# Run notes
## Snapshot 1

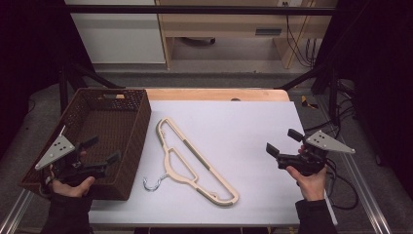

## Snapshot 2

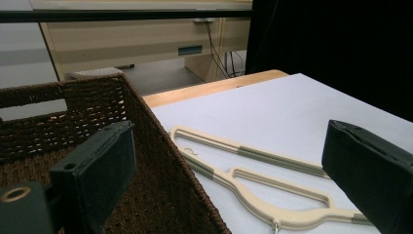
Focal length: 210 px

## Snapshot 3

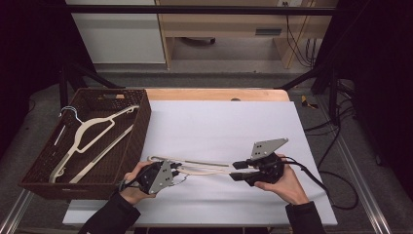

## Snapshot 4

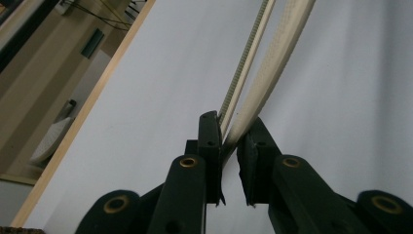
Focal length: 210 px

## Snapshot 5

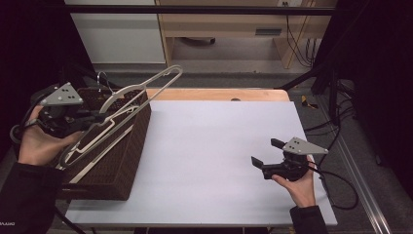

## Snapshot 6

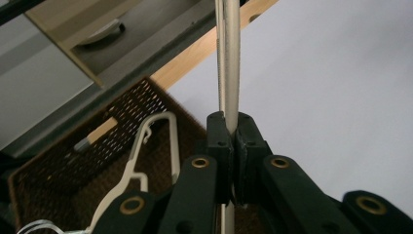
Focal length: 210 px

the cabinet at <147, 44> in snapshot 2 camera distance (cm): 146.3
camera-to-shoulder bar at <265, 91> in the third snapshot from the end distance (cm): 7.9
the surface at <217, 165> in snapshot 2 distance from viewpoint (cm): 36.0
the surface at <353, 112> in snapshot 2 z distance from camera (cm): 53.9
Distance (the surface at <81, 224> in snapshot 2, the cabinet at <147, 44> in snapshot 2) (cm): 154.6
